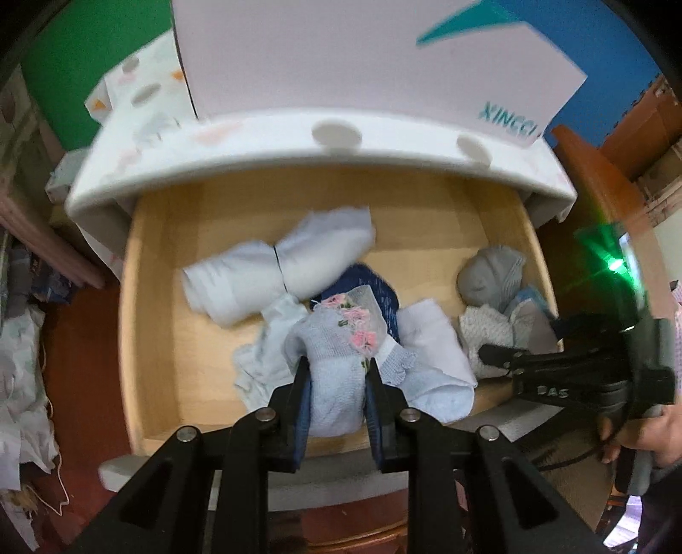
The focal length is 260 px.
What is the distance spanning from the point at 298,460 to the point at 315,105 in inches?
7.50

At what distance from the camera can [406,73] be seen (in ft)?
0.388

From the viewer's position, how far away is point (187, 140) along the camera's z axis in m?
0.123

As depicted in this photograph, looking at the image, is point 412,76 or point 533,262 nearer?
point 412,76

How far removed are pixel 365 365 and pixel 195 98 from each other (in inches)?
7.24

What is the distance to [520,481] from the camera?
43 mm

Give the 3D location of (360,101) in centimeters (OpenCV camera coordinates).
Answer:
(1.6, -12.9, 14.2)

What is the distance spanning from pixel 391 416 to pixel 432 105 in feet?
0.638

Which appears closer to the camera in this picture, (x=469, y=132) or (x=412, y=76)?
(x=412, y=76)

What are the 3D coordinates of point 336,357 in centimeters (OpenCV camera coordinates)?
(0.0, 2.6, 10.5)

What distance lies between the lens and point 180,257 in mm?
241

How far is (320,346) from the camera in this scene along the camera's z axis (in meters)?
0.107

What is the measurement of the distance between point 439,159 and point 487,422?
185 millimetres

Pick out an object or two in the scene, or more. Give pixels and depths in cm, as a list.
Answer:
- drawer (149, 273): 18.8 cm

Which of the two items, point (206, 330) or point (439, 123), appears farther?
point (206, 330)

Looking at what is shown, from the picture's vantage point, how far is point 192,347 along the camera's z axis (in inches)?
8.69

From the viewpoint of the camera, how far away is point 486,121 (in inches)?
6.07

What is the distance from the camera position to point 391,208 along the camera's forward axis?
0.295 meters
